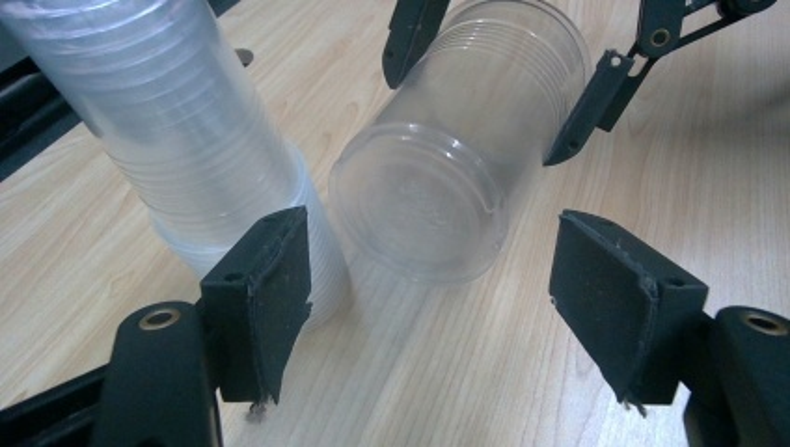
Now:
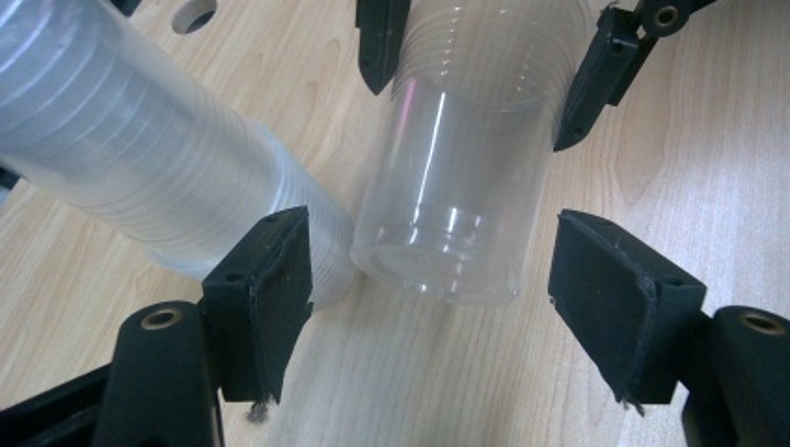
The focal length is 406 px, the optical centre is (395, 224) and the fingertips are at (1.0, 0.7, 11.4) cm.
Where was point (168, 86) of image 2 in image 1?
[233, 81]
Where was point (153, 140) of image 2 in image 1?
[206, 120]
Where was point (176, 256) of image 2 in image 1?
[184, 235]
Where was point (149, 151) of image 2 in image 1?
[200, 129]
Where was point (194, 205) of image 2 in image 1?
[217, 189]
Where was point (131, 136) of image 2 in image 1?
[190, 111]
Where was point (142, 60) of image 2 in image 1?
[220, 54]
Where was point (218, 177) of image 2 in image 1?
[247, 171]
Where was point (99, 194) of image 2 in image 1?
[142, 153]
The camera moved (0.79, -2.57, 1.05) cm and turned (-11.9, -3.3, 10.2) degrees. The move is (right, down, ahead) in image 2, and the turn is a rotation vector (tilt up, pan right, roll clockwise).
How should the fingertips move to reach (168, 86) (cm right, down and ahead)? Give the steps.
Same point in image 1: (233, 81)
Lens distortion: small
Without the rotation = (233, 81) rotated by (11.9, 3.3, -10.2) degrees = (214, 15)
Parallax in y = 15 - 86 = -71 px
Pixels from centre = 15 - 224 = -209 px
Depth = (focal length * move down - pixels from centre * move ahead) / parallax = (406 * (-2.57) - (-209) * 1.05) / (-71) = (-1043.42 - (-219.45)) / (-71) = -823.97 / (-71) = 11.6 cm
Right of the camera = (x - centre x) * depth / focal length = (168 - 395) * 11.6 / 406 = -6.5 cm
Down from the camera = (y - centre y) * depth / focal length = (86 - 224) * 11.6 / 406 = -3.9 cm
From the fingertips = (right, down, depth) - fingertips = (-6.5, -3.9, 11.6) - (1.0, 0.7, 11.4) = (-7.5, -4.6, 0.2) cm
Would the fingertips close on that exact spot? no
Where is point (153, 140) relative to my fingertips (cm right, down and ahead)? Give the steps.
Same point in image 1: (206, 120)
Lens distortion: small
Without the rotation = (206, 120) rotated by (11.9, 3.3, -10.2) degrees = (198, 64)
Parallax in y = 64 - 140 = -76 px
Pixels from centre = 64 - 224 = -160 px
Depth = (focal length * move down - pixels from centre * move ahead) / parallax = (406 * (-2.57) - (-160) * 1.05) / (-76) = (-1043.42 - (-168)) / (-76) = -875.42 / (-76) = 11.5 cm
Right of the camera = (x - centre x) * depth / focal length = (153 - 395) * 11.5 / 406 = -6.9 cm
Down from the camera = (y - centre y) * depth / focal length = (140 - 224) * 11.5 / 406 = -2.4 cm
From the fingertips = (right, down, depth) - fingertips = (-6.9, -2.4, 11.5) - (1.0, 0.7, 11.4) = (-7.9, -3.1, 0.1) cm
Would the fingertips close on that exact spot? no
